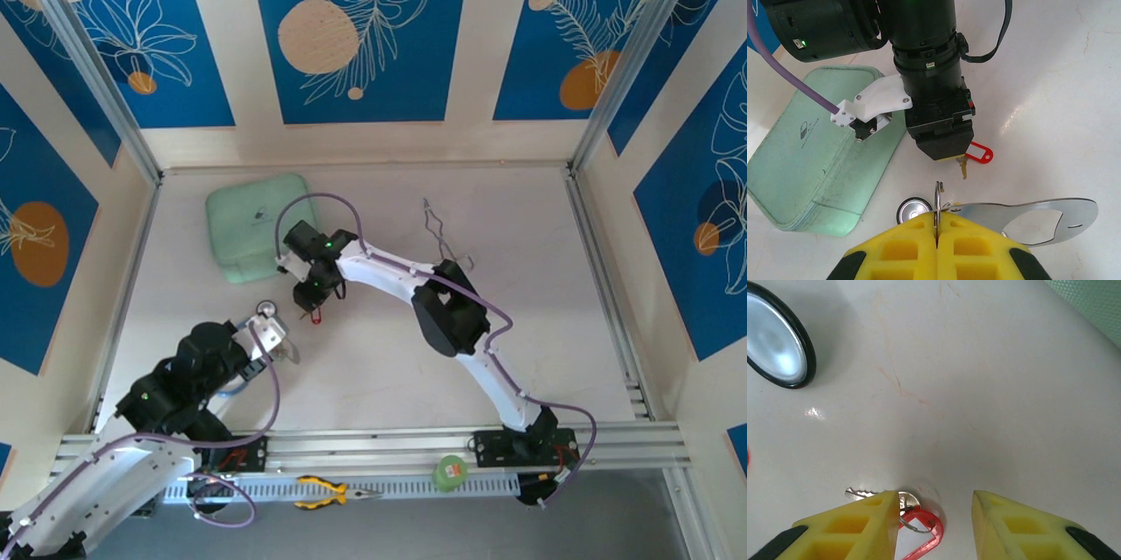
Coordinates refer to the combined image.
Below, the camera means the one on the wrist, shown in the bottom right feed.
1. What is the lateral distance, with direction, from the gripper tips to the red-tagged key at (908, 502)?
1.3 centimetres to the left
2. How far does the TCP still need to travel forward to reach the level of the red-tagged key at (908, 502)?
1.4 centimetres
